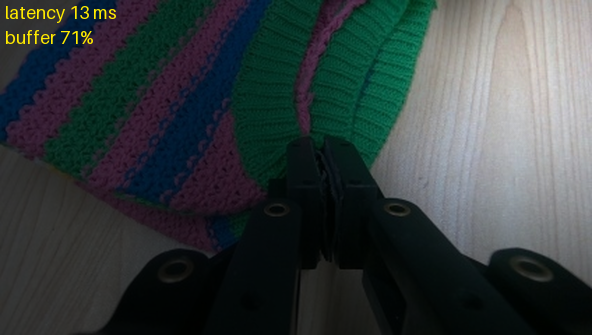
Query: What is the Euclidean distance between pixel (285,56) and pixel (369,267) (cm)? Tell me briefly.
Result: Estimated: 7.6 centimeters.
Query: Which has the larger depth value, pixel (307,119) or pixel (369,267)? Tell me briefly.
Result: Pixel (307,119) is the farther one.
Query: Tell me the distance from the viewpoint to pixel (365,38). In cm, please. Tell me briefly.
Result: 11.8 centimeters.
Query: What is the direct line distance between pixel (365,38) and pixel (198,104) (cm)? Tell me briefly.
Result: 6.8 centimeters
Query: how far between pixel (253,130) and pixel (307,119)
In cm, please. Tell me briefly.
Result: Close to 2.0 centimeters.
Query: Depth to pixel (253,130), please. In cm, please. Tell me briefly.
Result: It's roughly 10.0 centimeters from the lens.
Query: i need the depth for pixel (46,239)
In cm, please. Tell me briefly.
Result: The camera is 11.8 centimeters from pixel (46,239).
